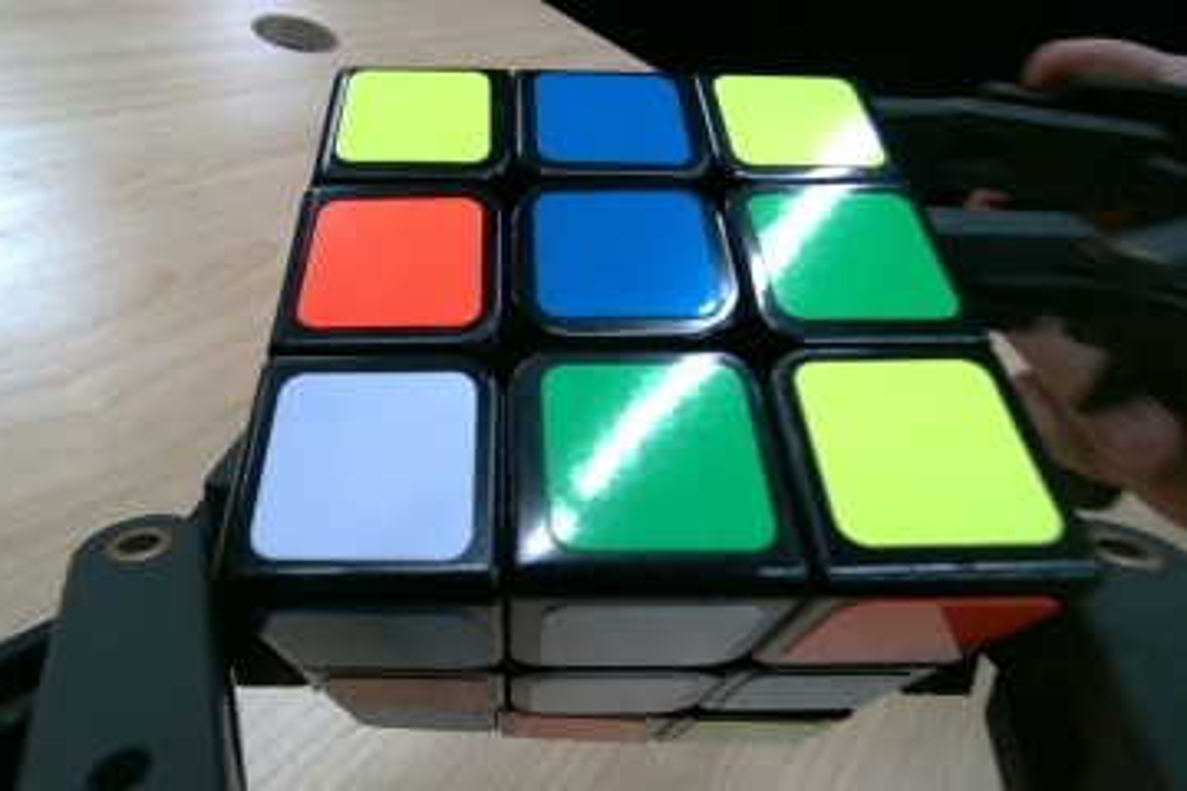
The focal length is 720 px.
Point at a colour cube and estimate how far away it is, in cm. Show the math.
Location: (644, 502)
Edges: (259, 398), (1020, 415)
Size in pixels = √((1020 - 259)² + (415 - 398)²) = 761 px
Real size ≈ 7.0 cm
Depth = focal length × real size / size in pixels = 720 × 7.0 / 761 = 6.6 cm
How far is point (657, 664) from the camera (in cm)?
7.4
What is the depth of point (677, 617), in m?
0.062
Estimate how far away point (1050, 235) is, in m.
0.131
